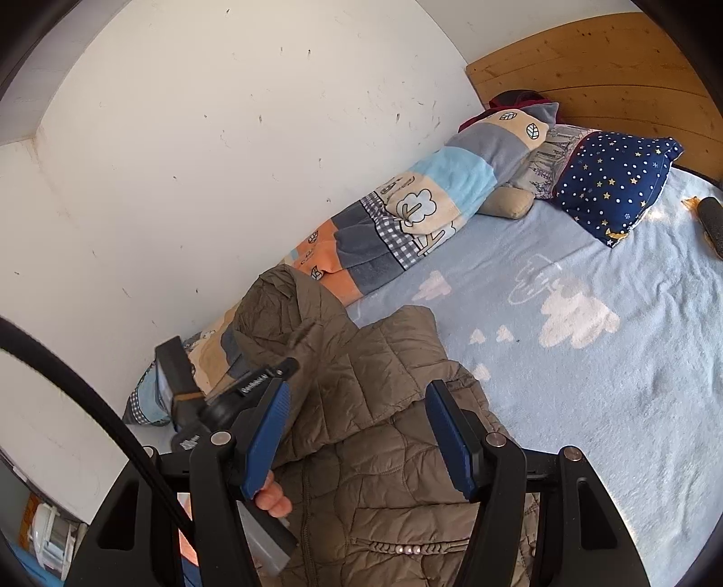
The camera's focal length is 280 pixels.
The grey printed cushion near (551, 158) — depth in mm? 485 millimetres
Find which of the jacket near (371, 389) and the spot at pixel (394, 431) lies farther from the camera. the jacket near (371, 389)
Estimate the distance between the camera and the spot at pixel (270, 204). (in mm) 1027 millimetres
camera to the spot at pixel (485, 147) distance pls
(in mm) 518 millimetres
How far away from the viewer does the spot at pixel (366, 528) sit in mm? 227 millimetres
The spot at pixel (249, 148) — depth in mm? 904 millimetres
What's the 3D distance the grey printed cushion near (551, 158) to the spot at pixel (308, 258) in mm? 721 millimetres
